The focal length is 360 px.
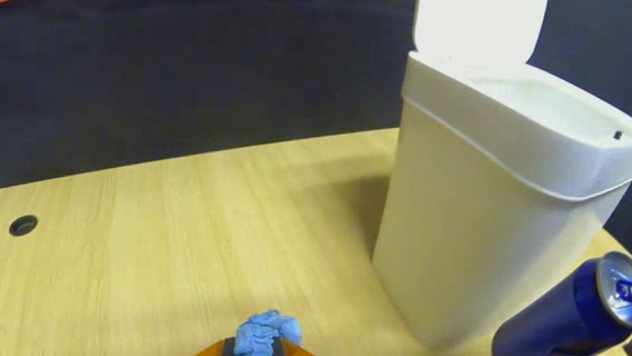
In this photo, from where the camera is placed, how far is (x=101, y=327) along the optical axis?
298 mm

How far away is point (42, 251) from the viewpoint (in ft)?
1.24

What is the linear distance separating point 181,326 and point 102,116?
1.347 ft

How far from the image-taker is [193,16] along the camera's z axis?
0.46 meters

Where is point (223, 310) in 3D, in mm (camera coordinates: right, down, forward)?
(-94, 160, 343)

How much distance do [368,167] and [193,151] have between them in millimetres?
322

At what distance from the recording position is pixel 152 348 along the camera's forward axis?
0.29 m

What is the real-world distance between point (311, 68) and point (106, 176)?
0.43 m

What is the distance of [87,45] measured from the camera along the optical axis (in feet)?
1.34

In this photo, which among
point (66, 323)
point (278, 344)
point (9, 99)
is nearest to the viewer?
point (278, 344)

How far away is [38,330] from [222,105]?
0.49 metres

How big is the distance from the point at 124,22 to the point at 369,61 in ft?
1.44

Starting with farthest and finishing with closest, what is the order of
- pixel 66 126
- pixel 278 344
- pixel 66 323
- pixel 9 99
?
pixel 66 126
pixel 9 99
pixel 66 323
pixel 278 344

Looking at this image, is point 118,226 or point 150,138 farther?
point 150,138

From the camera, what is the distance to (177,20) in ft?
1.48

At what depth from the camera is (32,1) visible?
0.31 meters

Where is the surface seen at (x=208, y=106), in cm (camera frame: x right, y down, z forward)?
(-18.3, -14.3, 58.4)

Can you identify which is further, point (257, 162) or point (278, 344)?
point (257, 162)

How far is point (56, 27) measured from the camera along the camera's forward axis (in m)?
0.36

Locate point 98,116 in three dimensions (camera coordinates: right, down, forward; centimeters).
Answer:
(-35.4, -12.2, 50.1)

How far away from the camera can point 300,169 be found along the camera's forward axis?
611 millimetres

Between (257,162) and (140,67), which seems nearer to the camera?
(140,67)

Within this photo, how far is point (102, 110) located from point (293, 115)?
0.35 metres
